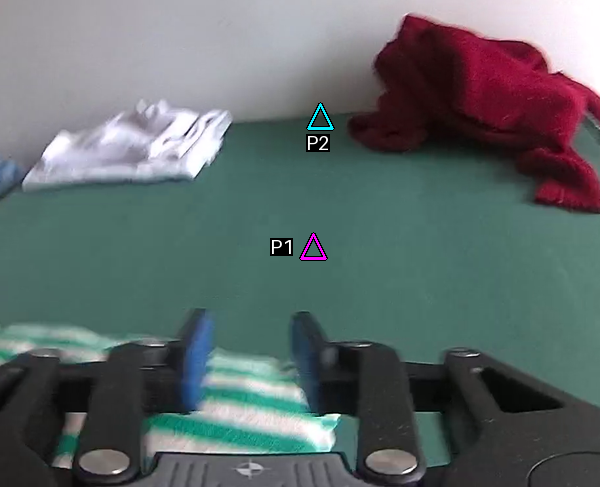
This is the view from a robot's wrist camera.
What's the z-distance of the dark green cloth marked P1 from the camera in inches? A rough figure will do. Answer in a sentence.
Looking through the camera, the dark green cloth marked P1 is about 15 inches away.

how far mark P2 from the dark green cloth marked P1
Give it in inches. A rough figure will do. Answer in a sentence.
The distance of mark P2 from the dark green cloth marked P1 is about 12 inches.

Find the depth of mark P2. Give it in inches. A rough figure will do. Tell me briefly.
From the lens, mark P2 is about 25 inches away.

